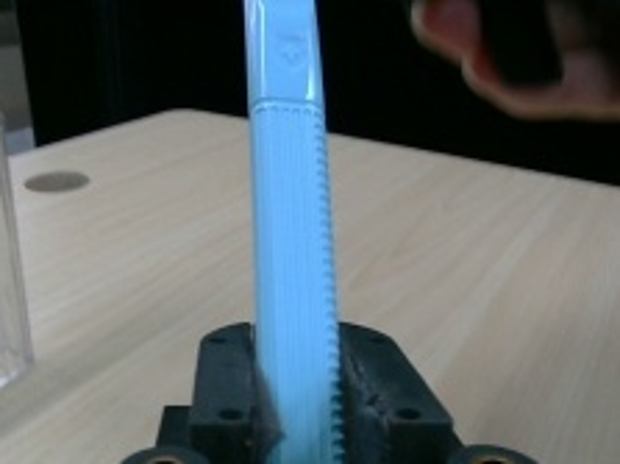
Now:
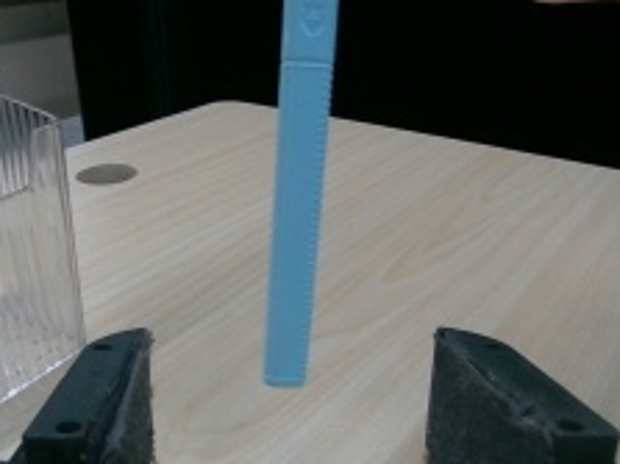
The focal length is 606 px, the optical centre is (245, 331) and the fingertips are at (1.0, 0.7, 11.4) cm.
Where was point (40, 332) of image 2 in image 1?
out of view
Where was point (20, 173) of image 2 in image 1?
out of view
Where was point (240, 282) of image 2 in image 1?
[201, 292]
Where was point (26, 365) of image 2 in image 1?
out of view
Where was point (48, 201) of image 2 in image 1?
out of view
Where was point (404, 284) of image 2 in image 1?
[373, 293]
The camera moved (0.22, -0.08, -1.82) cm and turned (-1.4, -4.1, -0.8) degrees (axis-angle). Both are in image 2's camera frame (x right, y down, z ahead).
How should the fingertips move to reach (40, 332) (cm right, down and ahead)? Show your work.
Same point in image 1: out of view, so can't triangulate
Depth ≈ 25.8 cm
Right of the camera = (x - centre x) * depth / focal length = (40 - 245) * 25.8 / 606 = -8.7 cm
Down from the camera = (y - centre y) * depth / focal length = (332 - 331) * 25.8 / 606 = 0.0 cm
Offset = (right, down, depth) - fingertips = (-8.7, 0.0, 25.8) - (1.0, 0.7, 11.4) = (-9.7, -0.7, 14.4) cm
Between the fingers? no
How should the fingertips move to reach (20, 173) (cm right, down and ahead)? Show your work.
Same point in image 1: out of view, so can't triangulate
Depth ≈ 25.8 cm
Right of the camera = (x - centre x) * depth / focal length = (20 - 245) * 25.8 / 606 = -9.6 cm
Down from the camera = (y - centre y) * depth / focal length = (173 - 331) * 25.8 / 606 = -6.7 cm
Offset = (right, down, depth) - fingertips = (-9.6, -6.7, 25.8) - (1.0, 0.7, 11.4) = (-10.6, -7.4, 14.4) cm
Between the fingers? no
